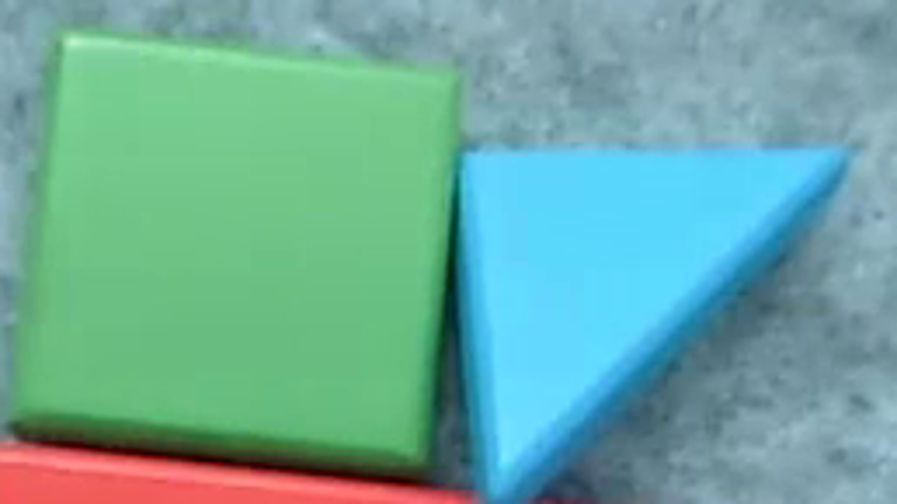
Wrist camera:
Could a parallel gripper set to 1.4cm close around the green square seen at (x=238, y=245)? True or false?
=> false
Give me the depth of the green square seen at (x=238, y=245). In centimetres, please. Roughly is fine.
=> 13cm, roughly.
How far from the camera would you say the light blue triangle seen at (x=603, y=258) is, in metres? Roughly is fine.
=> Around 0.13m.
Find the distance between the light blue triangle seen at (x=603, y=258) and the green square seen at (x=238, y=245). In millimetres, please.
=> The distance is about 30mm.
